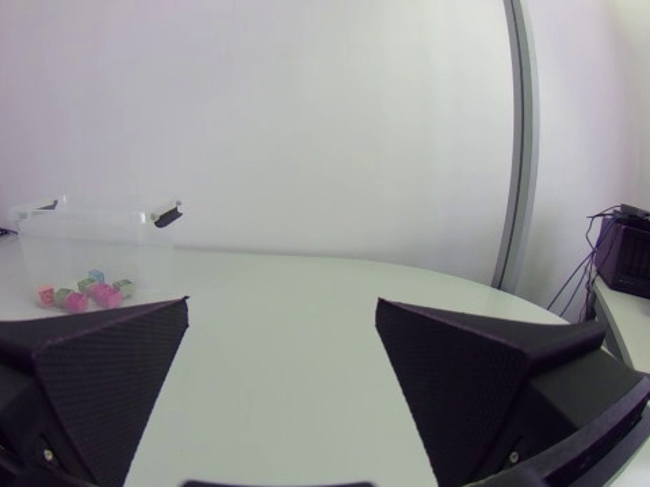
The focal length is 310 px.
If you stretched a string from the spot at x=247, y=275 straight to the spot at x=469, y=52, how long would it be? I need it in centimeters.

88.9cm

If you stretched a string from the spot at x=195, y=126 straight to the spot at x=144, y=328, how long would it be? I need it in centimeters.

75.6cm

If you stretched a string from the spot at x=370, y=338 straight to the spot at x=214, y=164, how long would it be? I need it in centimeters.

56.6cm

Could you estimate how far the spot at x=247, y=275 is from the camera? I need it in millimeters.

640mm

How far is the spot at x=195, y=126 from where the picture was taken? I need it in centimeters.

69.3cm

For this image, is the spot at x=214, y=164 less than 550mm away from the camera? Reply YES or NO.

NO

